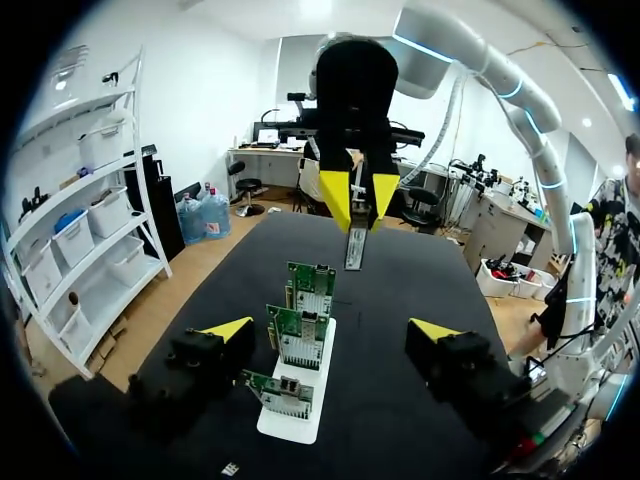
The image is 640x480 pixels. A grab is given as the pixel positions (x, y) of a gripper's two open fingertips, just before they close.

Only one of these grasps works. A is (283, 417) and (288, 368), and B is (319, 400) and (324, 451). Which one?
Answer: A

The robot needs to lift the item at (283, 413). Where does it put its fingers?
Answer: [[277, 420], [279, 364]]

